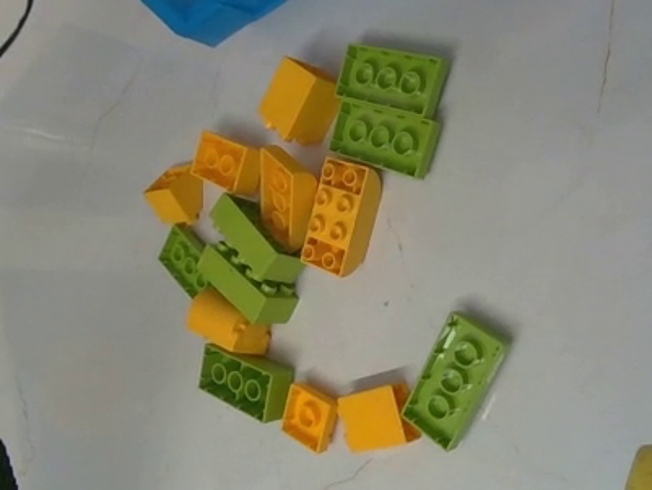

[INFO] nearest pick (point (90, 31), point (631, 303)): point (631, 303)
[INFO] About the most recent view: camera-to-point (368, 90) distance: 14 inches
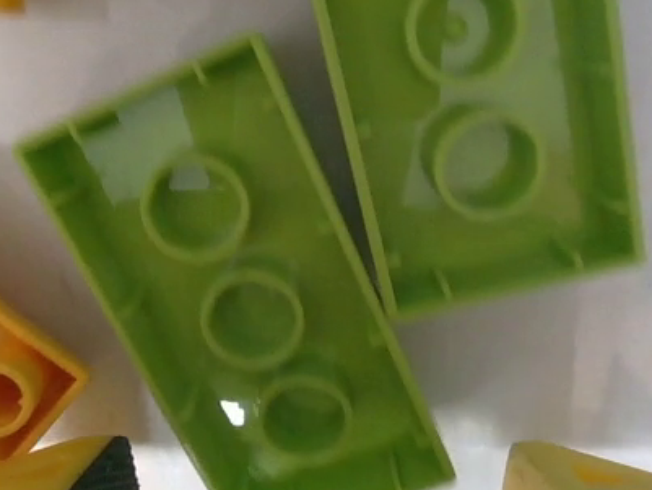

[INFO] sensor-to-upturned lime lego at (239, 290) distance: 3 inches
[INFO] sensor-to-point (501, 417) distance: 4 inches
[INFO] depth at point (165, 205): 3 inches
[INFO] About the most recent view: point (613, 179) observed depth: 3 inches
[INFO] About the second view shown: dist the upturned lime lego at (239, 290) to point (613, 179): 2 inches
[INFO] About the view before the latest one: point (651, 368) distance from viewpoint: 11 inches
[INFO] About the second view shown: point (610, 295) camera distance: 4 inches
